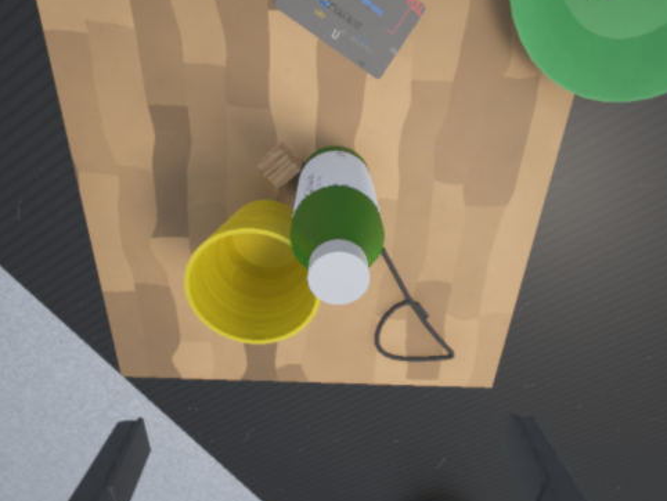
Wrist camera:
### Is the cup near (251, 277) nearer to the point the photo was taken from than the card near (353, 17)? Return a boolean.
false

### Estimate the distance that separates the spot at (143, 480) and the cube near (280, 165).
190.3 cm or so.

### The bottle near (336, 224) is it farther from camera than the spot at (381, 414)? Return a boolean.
false

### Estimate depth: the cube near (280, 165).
The cube near (280, 165) sits about 31.7 cm away.

